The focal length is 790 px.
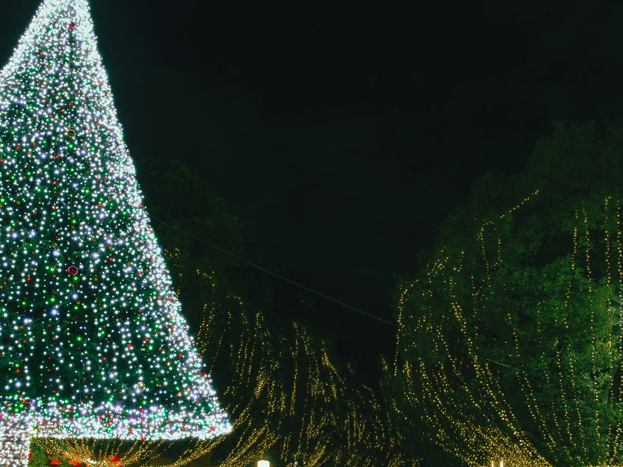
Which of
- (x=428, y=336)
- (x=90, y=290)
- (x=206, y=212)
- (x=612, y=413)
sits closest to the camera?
(x=90, y=290)

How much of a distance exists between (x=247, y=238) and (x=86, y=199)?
2110 centimetres

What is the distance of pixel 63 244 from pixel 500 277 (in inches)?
551

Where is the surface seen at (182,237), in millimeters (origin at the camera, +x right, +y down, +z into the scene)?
(-4663, 161, 28568)

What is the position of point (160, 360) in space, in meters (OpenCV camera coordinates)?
(-2.55, 2.15, 13.32)

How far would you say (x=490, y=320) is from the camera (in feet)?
76.0

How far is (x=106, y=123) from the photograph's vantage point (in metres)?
13.8

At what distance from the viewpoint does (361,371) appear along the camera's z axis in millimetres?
53976

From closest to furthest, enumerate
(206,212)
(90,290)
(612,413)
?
(90,290), (612,413), (206,212)

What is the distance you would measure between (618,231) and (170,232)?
15145 millimetres

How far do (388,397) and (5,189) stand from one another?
2262cm

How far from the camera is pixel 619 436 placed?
2275 centimetres

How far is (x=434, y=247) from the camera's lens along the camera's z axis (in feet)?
85.7

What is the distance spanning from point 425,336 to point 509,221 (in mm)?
4830

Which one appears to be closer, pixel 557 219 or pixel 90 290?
pixel 90 290

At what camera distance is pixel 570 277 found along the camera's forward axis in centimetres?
2159

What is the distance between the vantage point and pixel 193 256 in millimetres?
28440

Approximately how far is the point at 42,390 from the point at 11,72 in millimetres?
5355

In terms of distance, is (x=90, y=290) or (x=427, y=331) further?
(x=427, y=331)

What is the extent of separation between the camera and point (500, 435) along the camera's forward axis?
26.8m

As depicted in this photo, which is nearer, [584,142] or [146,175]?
[584,142]

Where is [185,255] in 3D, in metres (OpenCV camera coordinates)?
(-4.38, 0.78, 27.43)

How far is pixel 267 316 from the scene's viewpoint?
34.3 meters
